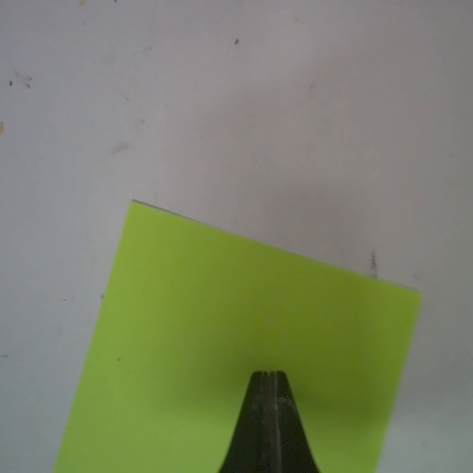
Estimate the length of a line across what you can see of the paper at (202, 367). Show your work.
Actual span ≈ 11.7 cm
Opposite edges: (93, 336), (388, 422)
Span in pixels = sqrt((388 - 93)^2 + (422 - 336)^2) = 307 px
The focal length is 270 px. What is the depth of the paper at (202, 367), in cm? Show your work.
Depth = focal length * actual span / span in pixels = 270 * 11.7 / 307 = 10.3 cm
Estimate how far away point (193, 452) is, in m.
0.101
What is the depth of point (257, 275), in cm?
10.2
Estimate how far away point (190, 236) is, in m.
0.106
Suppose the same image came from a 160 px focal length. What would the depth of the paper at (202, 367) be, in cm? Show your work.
Depth = focal length * actual span / span in pixels = 160 * 11.7 / 307 = 6.1 cm
